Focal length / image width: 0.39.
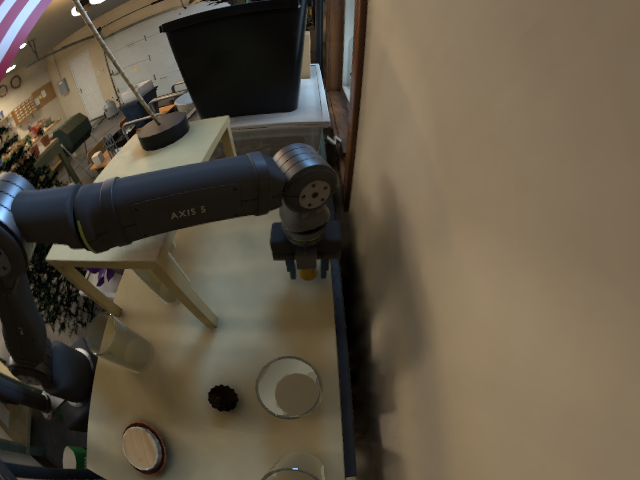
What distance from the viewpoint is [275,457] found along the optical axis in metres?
0.288

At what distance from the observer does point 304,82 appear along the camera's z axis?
875 millimetres

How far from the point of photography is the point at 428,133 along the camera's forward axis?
19.7cm

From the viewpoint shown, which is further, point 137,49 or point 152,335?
point 137,49

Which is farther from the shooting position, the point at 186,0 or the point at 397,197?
the point at 186,0

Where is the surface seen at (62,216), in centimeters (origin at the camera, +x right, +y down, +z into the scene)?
(-25.4, -2.3, 15.4)

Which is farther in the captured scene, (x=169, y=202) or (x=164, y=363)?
(x=164, y=363)

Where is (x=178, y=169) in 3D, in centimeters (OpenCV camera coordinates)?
(-14.8, -7.4, 22.8)

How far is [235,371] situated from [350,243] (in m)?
0.460

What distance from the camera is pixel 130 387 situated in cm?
33.2

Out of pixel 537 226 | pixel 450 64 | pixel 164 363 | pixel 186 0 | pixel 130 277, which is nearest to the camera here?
pixel 537 226

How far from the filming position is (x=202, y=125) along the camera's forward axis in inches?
18.70

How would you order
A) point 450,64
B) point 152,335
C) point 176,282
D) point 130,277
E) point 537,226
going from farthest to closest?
point 130,277
point 152,335
point 176,282
point 450,64
point 537,226

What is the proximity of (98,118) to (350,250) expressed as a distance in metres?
8.052

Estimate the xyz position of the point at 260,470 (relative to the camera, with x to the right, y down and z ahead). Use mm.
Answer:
(-94, 363, 271)

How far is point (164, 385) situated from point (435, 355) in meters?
0.450

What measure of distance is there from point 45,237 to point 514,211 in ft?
1.279

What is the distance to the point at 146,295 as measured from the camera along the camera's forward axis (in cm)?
46.3

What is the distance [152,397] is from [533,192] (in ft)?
1.873

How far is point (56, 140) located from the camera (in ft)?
5.210

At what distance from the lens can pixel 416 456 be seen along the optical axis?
0.192 metres

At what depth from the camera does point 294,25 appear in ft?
1.449

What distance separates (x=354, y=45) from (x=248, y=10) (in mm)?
265
